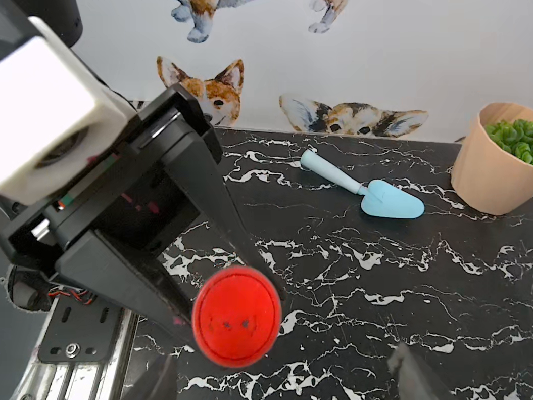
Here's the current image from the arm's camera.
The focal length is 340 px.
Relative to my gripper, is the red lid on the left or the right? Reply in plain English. My answer: left.
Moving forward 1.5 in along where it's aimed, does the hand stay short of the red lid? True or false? false
